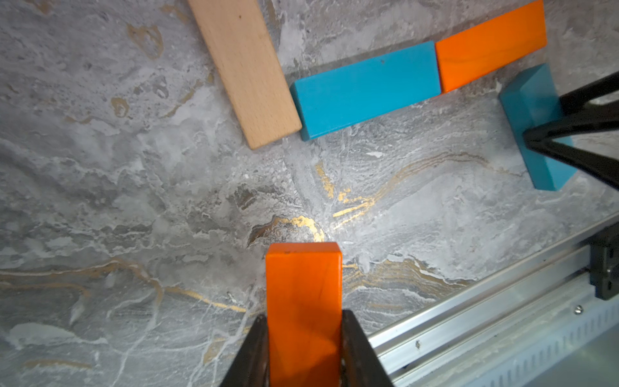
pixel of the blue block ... [365, 88]
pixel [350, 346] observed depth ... 7 centimetres
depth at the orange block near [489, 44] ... 14 centimetres
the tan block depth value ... 11 centimetres
